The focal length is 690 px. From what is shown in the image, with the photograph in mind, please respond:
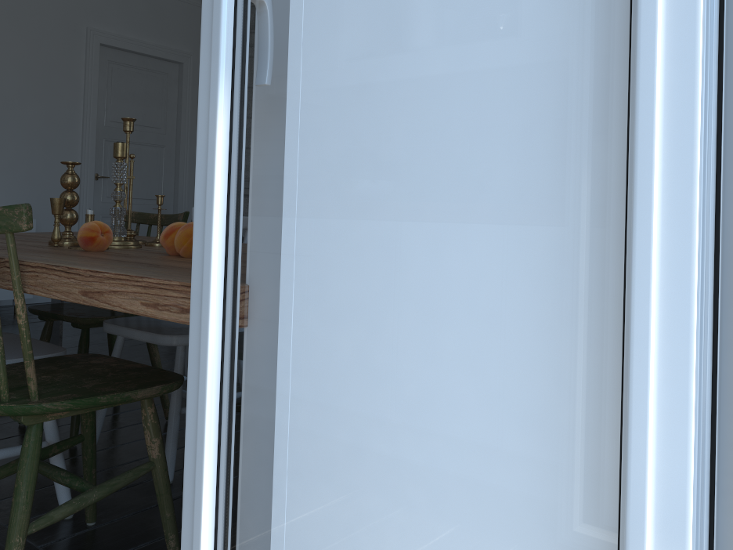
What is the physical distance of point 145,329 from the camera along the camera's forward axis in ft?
7.39

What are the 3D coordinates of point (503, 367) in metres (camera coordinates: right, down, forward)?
(3.23, 2.17, 16.57)

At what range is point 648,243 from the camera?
1.61ft

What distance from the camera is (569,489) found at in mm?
15879

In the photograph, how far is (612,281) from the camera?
1640 cm

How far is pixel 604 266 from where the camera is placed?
16.4m

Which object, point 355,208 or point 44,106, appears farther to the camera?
point 355,208

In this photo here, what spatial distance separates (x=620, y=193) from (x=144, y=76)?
1269 cm

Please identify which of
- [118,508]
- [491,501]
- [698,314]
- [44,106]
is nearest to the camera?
[698,314]

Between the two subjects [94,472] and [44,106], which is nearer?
[94,472]

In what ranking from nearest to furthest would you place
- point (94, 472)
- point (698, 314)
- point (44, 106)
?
point (698, 314) < point (94, 472) < point (44, 106)

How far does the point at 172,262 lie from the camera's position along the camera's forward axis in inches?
58.3

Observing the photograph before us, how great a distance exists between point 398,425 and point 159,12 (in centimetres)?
1157

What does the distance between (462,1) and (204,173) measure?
1634cm

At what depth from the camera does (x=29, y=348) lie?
135 centimetres

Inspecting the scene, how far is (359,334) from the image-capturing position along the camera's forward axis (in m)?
16.3

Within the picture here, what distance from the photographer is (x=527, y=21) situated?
15788mm

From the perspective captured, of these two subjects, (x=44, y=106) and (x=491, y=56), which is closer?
(x=44, y=106)

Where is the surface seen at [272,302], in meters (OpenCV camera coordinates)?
(-2.12, 0.59, 15.68)

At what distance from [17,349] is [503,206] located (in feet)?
51.0

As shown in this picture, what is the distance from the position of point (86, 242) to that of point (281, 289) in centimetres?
1410

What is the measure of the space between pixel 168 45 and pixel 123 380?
19.5 ft

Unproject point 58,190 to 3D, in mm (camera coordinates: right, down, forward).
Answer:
(-2713, -742, 6050)
